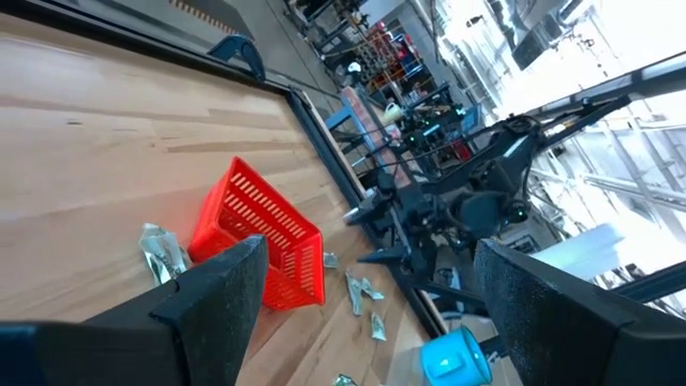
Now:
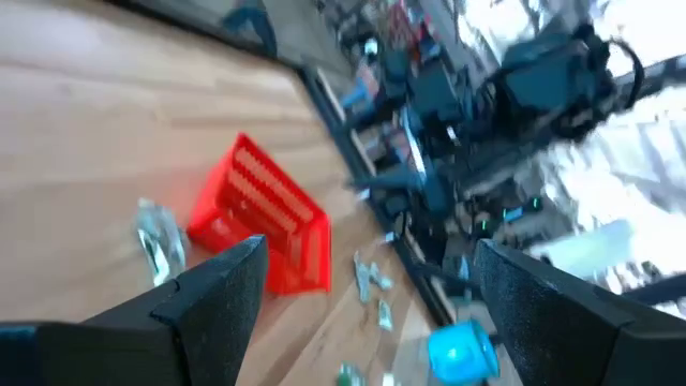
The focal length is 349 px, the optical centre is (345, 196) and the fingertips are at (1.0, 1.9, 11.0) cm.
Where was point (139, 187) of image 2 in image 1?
[143, 210]
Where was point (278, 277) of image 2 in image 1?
[274, 291]
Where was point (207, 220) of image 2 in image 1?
[206, 239]
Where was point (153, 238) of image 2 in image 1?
[158, 258]
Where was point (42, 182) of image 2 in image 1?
[54, 211]
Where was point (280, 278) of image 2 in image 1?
[276, 292]
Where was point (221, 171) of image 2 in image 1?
[218, 193]
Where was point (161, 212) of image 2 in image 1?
[164, 234]
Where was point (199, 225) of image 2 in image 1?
[200, 244]
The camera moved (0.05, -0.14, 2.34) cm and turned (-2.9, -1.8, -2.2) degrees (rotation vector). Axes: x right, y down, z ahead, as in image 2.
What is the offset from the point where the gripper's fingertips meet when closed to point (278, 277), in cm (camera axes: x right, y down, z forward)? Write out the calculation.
Same point in image 1: (274, 291)
Lens distortion: small
Without the rotation = (274, 291) rotated by (2.9, 1.8, 2.2) degrees = (283, 269)
Parallax in y = 269 - 277 = -8 px, too small to triangulate
Depth ≈ 33.1 cm
Right of the camera = (x - centre x) * depth / focal length = (278 - 345) * 33.1 / 349 = -6.4 cm
Down from the camera = (y - centre y) * depth / focal length = (277 - 196) * 33.1 / 349 = 7.7 cm
Offset = (right, down, depth) - fingertips = (-6.4, 7.7, 33.1) - (1.0, 1.9, 11.0) = (-7.4, 5.8, 22.1) cm
Between the fingers? no
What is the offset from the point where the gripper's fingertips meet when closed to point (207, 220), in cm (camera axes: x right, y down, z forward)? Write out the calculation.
Same point in image 1: (206, 239)
Lens distortion: small
Without the rotation = (206, 239) rotated by (2.9, 1.8, 2.2) degrees = (218, 216)
Parallax in x = 218 - 207 = 11 px
Pixels from centre = 218 - 345 = -127 px
Depth = (focal length * move right - pixels from centre * move ahead) / parallax = (349 * 0.05 - (-127) * 2.34) / 11 = (17.45 - (-297.18)) / 11 = 314.63 / 11 = 28.6 cm
Right of the camera = (x - centre x) * depth / focal length = (207 - 345) * 28.6 / 349 = -11.3 cm
Down from the camera = (y - centre y) * depth / focal length = (220 - 196) * 28.6 / 349 = 2.0 cm
Offset = (right, down, depth) - fingertips = (-11.3, 2.0, 28.6) - (1.0, 1.9, 11.0) = (-12.3, 0.1, 17.6) cm
Between the fingers? no
